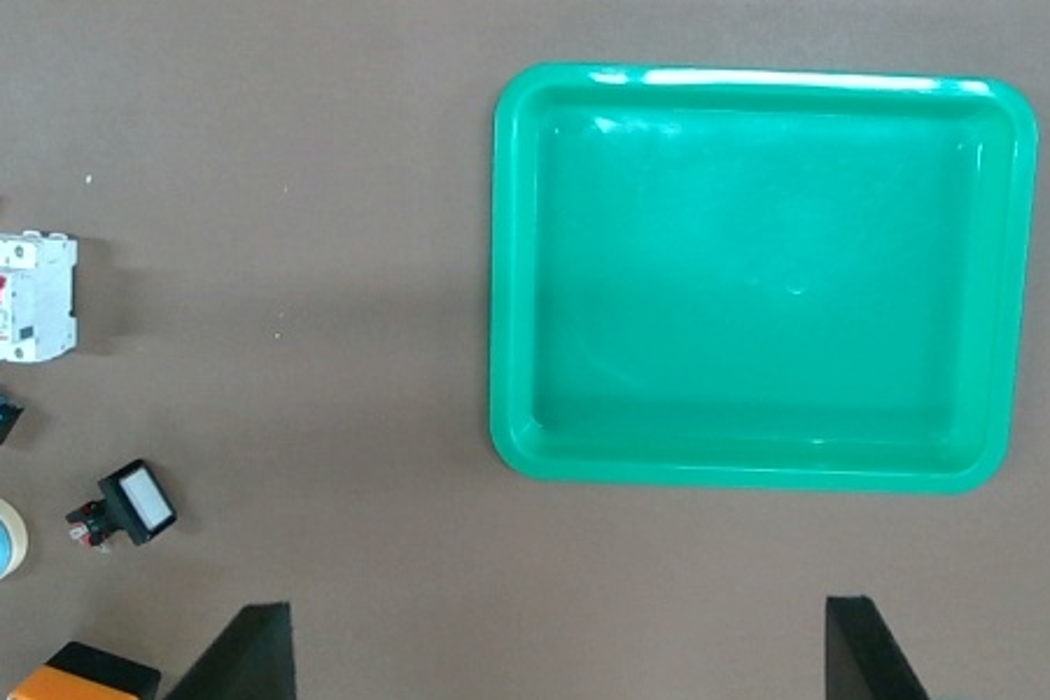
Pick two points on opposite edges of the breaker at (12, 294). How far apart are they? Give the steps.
Real span: about 7.8 cm
Edges: (12, 234), (12, 360)
Span in pixels = 360 - 234 = 126 px
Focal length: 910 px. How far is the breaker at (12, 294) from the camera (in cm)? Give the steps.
Depth = focal length * real span / span in pixels = 910 * 7.8 / 126 = 56.3 cm
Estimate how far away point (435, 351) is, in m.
0.60
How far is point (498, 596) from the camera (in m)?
0.62
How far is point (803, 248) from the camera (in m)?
0.58
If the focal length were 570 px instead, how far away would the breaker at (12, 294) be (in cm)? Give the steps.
Depth = focal length * real span / span in pixels = 570 * 7.8 / 126 = 35.3 cm
